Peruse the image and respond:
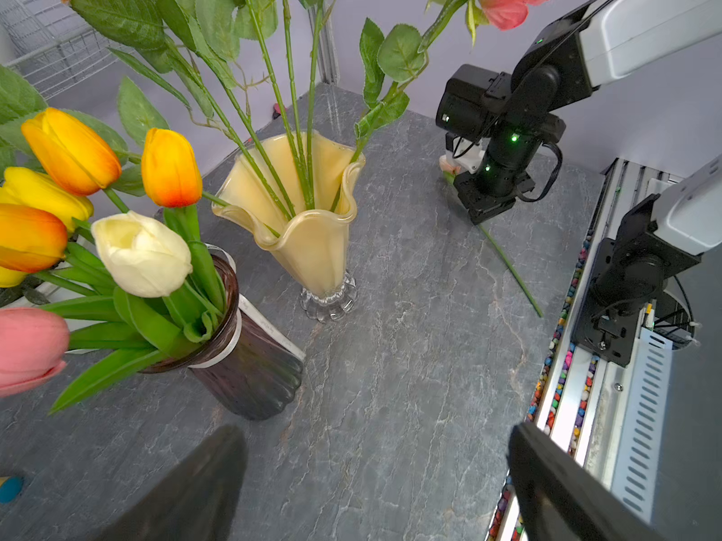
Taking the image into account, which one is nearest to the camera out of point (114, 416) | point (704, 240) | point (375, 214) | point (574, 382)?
point (704, 240)

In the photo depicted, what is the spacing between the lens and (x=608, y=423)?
1.194 feet

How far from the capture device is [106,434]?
16.17 inches

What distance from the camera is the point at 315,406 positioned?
1.324ft

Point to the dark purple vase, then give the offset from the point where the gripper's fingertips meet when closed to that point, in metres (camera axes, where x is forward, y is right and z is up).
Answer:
(252,374), offset (0.220, -0.114, -0.050)

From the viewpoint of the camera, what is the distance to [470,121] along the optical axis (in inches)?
13.52

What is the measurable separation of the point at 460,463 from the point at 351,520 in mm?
138

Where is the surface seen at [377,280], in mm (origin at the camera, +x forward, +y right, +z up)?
(492, 29, -14)

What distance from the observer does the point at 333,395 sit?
0.41m

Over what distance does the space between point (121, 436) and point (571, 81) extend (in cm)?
63.0

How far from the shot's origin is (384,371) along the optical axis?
41.7cm

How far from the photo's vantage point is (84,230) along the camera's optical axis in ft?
0.67

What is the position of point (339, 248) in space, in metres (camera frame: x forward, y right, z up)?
(0.330, -0.023, 0.023)

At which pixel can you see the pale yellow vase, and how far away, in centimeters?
[313, 254], 31.4 centimeters

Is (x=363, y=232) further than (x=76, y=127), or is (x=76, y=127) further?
(x=363, y=232)

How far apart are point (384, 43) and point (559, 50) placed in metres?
0.16

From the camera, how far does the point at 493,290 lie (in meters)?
0.47

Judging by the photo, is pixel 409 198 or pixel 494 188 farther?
pixel 409 198

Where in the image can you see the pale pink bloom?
(448,164)

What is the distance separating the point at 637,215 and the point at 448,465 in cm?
35.6
